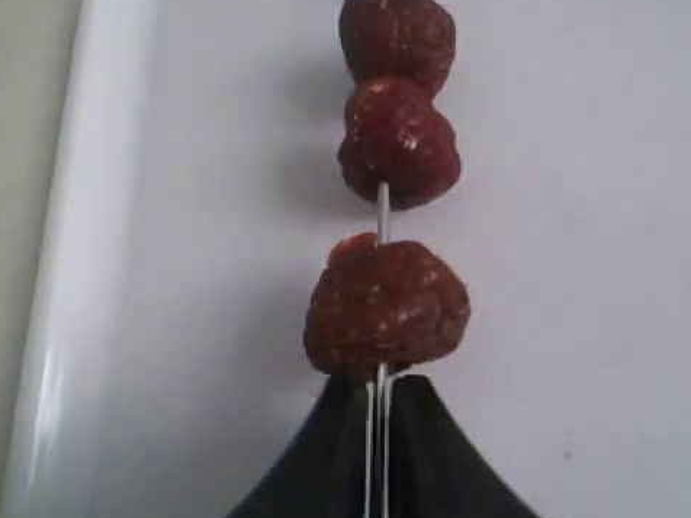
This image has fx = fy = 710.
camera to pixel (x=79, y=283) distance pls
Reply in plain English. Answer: Pixel (x=79, y=283) sits 7.3 in from the camera.
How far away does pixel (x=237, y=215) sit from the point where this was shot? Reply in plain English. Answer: Pixel (x=237, y=215) has a depth from the camera of 6.9 in.
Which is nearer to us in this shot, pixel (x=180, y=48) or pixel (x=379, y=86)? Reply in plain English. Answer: Checking pixel (x=180, y=48) against pixel (x=379, y=86), the one with less depth is pixel (x=379, y=86).
